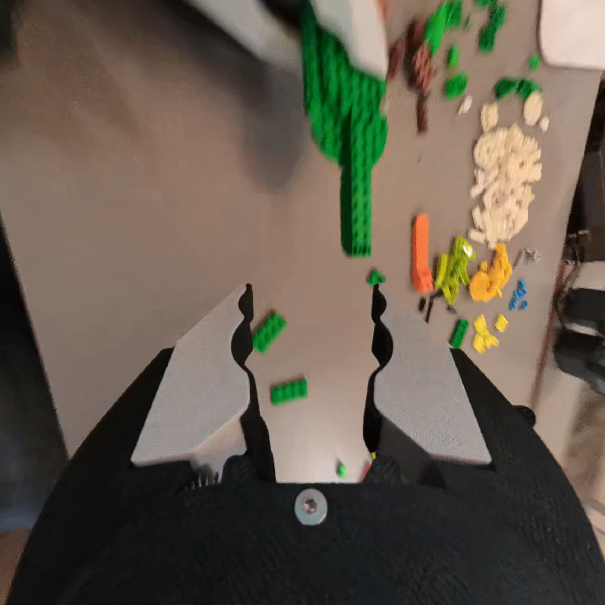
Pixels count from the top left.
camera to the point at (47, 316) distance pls around 16.9 centimetres
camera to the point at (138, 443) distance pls around 6.5 centimetres
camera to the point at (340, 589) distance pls around 4.0 centimetres
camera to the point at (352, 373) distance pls around 27.5 centimetres
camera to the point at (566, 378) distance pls around 49.0 centimetres
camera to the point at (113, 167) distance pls around 16.7 centimetres
